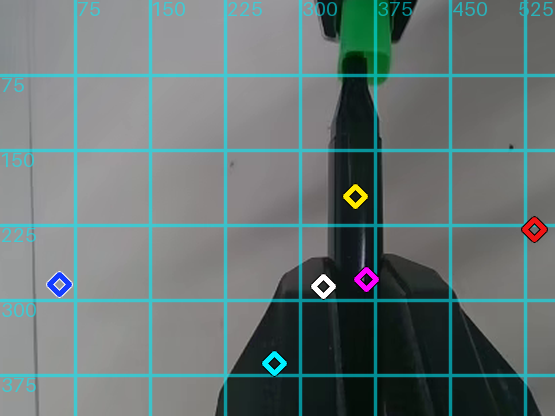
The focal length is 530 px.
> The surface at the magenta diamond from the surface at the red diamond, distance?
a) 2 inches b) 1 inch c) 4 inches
c) 4 inches
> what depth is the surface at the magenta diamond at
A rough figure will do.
4 inches
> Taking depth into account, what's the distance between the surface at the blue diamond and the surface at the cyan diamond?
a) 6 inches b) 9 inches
b) 9 inches
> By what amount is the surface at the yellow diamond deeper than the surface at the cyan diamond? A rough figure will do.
1 inch
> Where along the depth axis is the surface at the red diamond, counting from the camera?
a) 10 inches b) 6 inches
b) 6 inches
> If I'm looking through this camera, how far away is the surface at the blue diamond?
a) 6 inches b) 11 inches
b) 11 inches
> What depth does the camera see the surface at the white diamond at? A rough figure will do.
3 inches
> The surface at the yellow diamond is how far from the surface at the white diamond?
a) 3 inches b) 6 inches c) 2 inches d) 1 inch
d) 1 inch
